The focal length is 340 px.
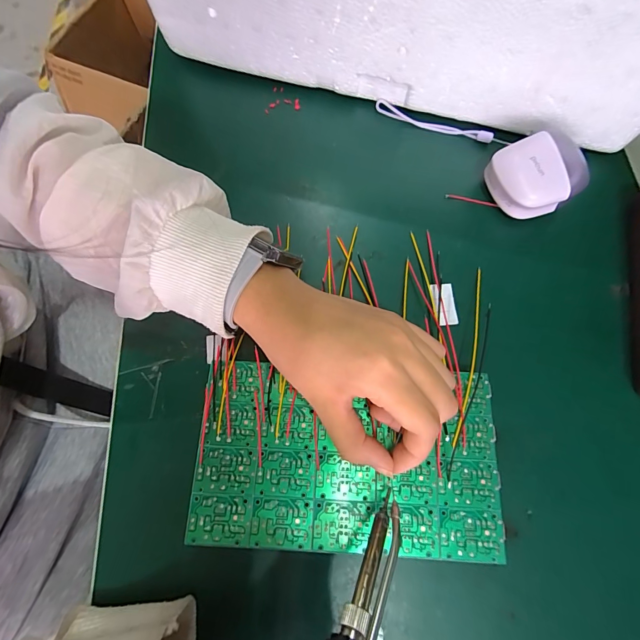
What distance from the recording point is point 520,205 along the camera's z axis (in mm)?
244

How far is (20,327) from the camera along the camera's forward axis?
0.28 metres

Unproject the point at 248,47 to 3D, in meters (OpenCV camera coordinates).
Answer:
(-0.057, -0.220, 0.274)

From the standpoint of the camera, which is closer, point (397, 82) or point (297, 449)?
point (297, 449)

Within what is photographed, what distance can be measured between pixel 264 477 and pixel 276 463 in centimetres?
1.0

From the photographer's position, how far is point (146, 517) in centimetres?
20.9

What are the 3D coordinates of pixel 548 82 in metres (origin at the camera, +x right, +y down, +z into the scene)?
(0.157, -0.163, 0.233)

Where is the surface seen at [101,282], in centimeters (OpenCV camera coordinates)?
(-16.0, -2.7, 24.9)

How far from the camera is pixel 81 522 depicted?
31.9 cm

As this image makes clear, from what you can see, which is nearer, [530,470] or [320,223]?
[530,470]

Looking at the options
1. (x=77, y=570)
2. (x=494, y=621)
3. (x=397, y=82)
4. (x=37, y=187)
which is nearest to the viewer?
(x=494, y=621)

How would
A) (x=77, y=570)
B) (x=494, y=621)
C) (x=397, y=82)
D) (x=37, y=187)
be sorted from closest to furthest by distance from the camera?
(x=494, y=621) → (x=37, y=187) → (x=397, y=82) → (x=77, y=570)

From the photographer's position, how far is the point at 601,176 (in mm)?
273

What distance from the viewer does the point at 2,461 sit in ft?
0.95

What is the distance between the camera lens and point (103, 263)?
227 millimetres

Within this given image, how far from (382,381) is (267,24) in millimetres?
273

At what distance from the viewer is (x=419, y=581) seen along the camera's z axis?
194mm

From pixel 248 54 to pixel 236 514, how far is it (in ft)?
1.12

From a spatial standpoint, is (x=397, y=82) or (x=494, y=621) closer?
(x=494, y=621)

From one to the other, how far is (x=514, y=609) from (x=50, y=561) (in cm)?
35.7

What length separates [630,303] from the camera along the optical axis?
0.782 ft

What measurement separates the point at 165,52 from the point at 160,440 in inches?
12.89

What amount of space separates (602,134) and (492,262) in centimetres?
13.0
